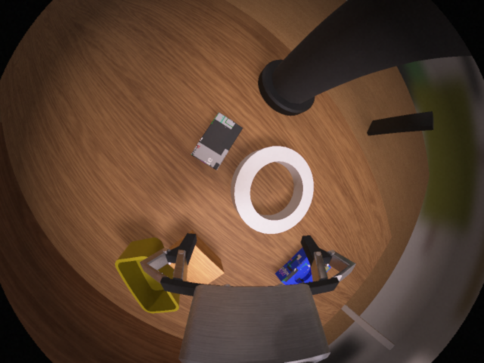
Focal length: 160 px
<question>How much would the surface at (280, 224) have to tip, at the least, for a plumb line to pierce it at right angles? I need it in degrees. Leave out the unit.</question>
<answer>0</answer>
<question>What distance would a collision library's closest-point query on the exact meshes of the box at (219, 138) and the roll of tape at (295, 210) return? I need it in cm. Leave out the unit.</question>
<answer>2</answer>
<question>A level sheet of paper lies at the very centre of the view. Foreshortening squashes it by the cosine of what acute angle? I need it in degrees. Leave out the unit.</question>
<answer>16</answer>
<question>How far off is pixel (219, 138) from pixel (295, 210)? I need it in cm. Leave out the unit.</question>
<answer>14</answer>
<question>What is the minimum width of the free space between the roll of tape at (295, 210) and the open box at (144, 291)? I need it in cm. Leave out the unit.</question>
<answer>11</answer>
